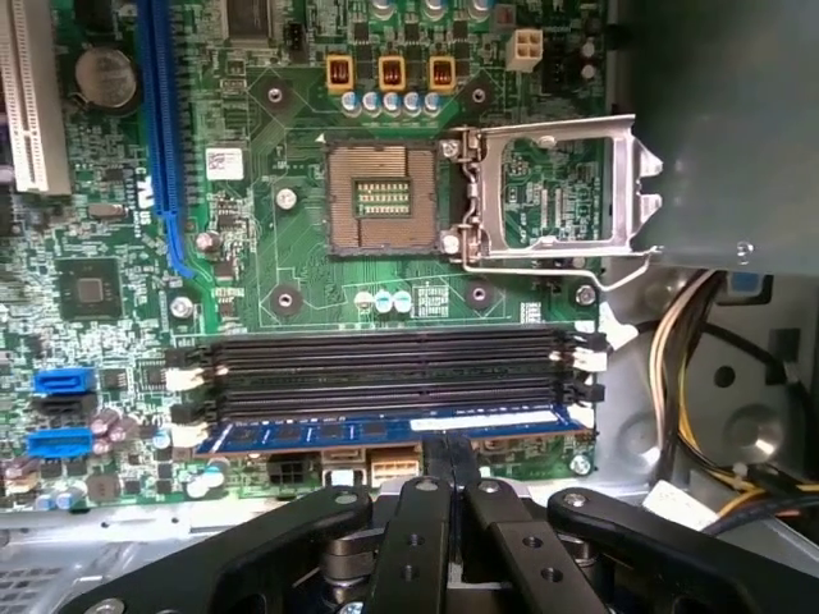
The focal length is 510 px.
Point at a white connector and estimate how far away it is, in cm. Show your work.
Pixel: (525, 45)
Edge pixels: (506, 50), (543, 50)
Size in the image = 543 - 506 = 37 px
Actual size: about 1.3 cm
Distance from the camera = focal length * actual size / size in the image = 510 * 1.3 / 37 = 17.9 cm
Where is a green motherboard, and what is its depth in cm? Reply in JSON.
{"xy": [320, 105], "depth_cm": 18.3}
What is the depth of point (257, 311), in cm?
19.3
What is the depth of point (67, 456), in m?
0.19
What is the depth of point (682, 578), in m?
0.09
